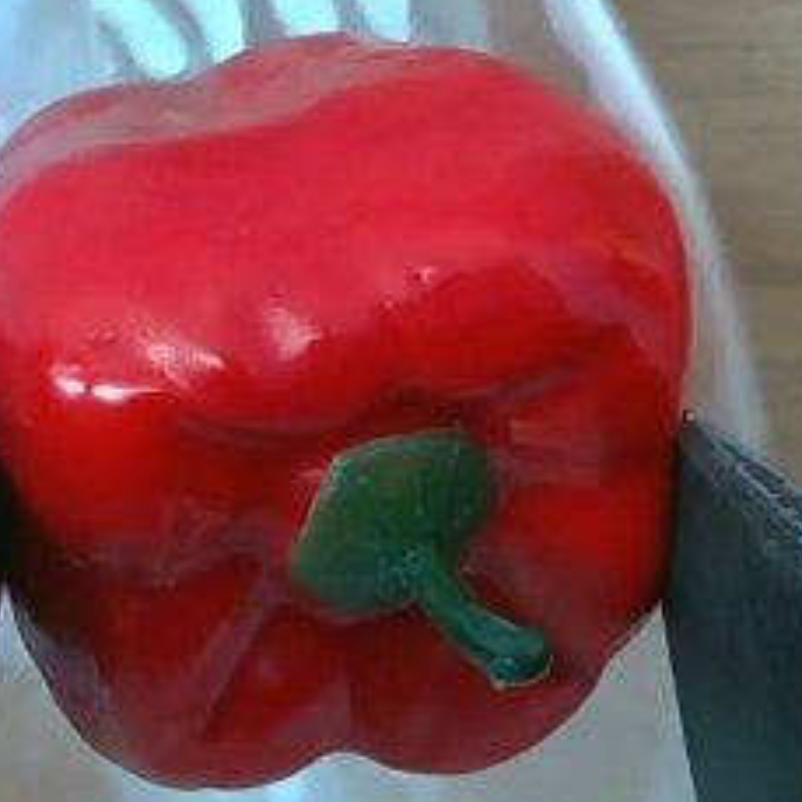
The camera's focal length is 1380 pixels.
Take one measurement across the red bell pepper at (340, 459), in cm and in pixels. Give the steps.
Physical size ~ 7.4 cm
Edge pixels: (314, 40), (359, 749)
Size in the image = sqrt((359 - 314)**2 + (749 - 40)**2) = 710 px
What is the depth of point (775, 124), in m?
0.303
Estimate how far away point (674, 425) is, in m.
0.134
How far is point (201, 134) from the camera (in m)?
0.135
